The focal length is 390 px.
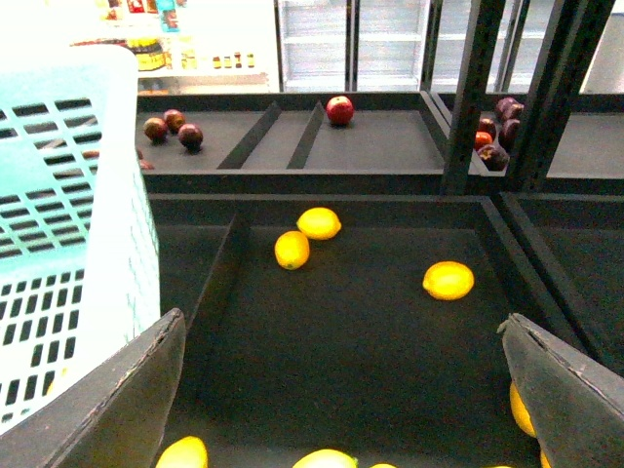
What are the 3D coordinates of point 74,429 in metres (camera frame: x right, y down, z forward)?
(-0.040, 0.032, 0.064)

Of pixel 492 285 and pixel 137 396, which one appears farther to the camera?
pixel 492 285

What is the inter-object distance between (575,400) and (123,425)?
0.286 feet

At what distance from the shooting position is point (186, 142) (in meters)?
1.231

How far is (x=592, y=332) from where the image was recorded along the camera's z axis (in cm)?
55.9

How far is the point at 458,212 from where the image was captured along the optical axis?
84.0 centimetres

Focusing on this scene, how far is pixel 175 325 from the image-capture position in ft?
0.318

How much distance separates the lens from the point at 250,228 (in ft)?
2.886

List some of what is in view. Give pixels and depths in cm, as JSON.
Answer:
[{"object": "basket wall", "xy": [69, 194], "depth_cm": 35.5}, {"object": "red apple", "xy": [339, 109], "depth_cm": 136.5}]

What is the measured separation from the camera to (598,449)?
0.234 feet

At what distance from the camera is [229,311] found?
676 mm

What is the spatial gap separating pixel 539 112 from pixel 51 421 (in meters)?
0.903

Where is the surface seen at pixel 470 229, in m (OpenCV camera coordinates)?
(0.353, -0.021, 0.866)

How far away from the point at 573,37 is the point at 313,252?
0.603 meters

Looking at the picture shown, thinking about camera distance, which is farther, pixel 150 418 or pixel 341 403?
pixel 341 403

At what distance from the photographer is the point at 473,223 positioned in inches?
33.62

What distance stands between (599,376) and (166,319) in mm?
94

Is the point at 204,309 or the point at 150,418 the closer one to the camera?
the point at 150,418
